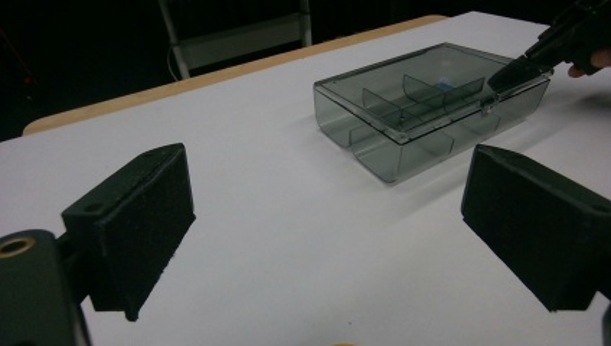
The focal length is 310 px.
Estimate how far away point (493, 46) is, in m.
0.483
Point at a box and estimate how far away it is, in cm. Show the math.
Location: (408, 110)
Opposite edges: (331, 139), (549, 72)
Apparent size = √((549 − 331)² + (139 − 72)²) = 228 px
Real size ≈ 20.6 cm
Depth = focal length × real size ÷ apparent size = 310 × 20.6 ÷ 228 = 28.0 cm
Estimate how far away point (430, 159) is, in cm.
25.7
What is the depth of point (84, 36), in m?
1.543
